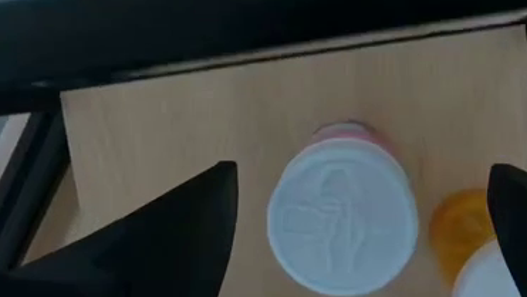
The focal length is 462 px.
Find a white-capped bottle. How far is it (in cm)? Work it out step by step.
Pixel: (341, 221)
Edges: (290, 162), (399, 271)
Apparent size = sqrt((399 - 290)^2 + (271 - 162)^2) = 154 px
Physical size ≈ 3.9 cm
Distance = focal length * physical size / apparent size = 462 * 3.9 / 154 = 11.7 cm
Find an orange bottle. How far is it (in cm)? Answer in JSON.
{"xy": [458, 221], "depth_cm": 17.1}
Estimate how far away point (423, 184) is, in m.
0.189
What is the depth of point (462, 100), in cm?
18.6
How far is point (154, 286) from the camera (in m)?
0.064
